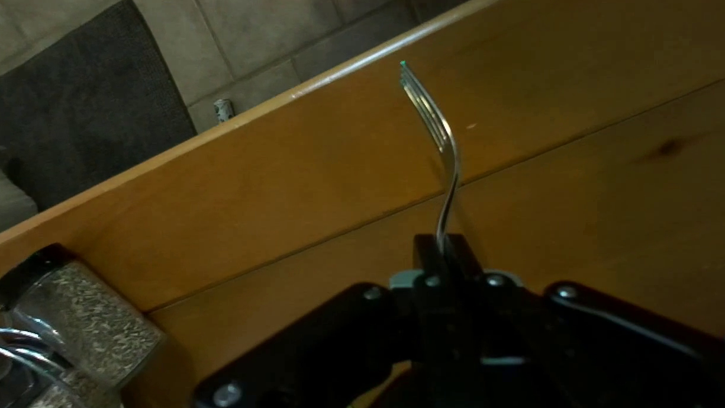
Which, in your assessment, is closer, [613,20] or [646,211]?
[613,20]

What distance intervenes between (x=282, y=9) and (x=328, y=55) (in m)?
0.159

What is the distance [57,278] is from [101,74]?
1.136 meters

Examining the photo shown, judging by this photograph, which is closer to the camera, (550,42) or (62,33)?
(550,42)

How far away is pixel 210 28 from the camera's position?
3.688 feet

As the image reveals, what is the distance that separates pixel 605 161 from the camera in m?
0.236

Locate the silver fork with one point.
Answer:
(451, 157)

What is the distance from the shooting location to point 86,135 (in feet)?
4.019

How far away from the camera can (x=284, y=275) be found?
0.274m

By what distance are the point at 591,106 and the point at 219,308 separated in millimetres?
252

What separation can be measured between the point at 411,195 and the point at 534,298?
5.30 inches

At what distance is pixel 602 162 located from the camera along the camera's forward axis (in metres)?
0.237

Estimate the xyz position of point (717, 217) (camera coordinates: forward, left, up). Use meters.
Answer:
(0.239, -0.195, -0.007)

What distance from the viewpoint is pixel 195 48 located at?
3.740 feet

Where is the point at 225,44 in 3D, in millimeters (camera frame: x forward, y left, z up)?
(1130, 356, 414)

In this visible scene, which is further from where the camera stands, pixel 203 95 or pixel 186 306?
pixel 203 95

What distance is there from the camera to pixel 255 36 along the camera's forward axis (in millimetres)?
1117

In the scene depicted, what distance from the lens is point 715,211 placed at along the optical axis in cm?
23.8
